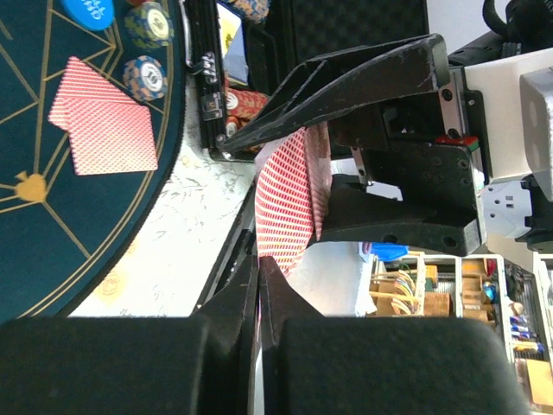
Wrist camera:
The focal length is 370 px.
the spot at [383, 46] z distance from camera ... 18.2 cm
depth to the spot at [480, 111] ... 17.7 cm
less depth (the spot at [461, 322] vs the spot at [298, 203]) ... the spot at [461, 322]
farthest of the spot at [158, 252] and the spot at [280, 206] ... the spot at [158, 252]
the spot at [190, 232] z-depth ... 42.0 cm
